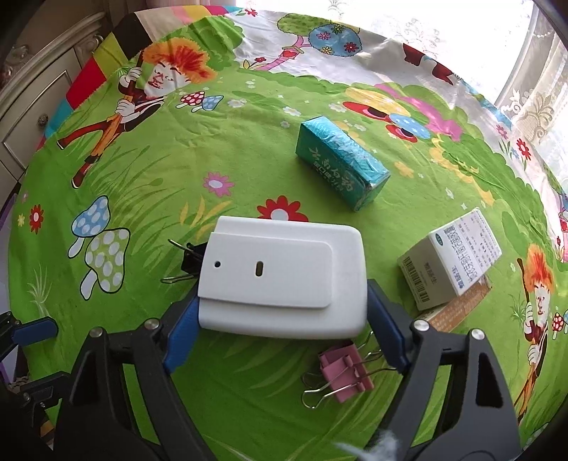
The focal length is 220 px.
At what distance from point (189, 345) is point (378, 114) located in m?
0.275

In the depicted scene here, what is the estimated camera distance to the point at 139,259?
0.412 ft

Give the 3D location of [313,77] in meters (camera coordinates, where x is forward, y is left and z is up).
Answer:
(0.256, -0.036, 0.198)

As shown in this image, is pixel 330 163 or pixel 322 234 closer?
pixel 322 234

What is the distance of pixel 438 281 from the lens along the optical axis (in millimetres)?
95

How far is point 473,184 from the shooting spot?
177 millimetres

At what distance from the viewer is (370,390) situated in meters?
0.093

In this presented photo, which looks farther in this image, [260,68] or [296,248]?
[260,68]

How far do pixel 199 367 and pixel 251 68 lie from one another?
0.359m

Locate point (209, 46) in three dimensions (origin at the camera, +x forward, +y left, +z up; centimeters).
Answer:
(25.3, 12.5, 27.9)

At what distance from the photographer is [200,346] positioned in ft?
0.341

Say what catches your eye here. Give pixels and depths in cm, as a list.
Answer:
- tablecloth [249,170]: 16.5 cm
- flatter orange-brown box [458,309]: 8.8 cm

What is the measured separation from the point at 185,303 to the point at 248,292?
3.1 cm

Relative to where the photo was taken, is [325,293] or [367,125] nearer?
[325,293]

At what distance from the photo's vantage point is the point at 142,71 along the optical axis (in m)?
0.209

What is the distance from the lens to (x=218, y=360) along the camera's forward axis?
101 mm

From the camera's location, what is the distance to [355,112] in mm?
218

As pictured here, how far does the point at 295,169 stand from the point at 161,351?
0.148m
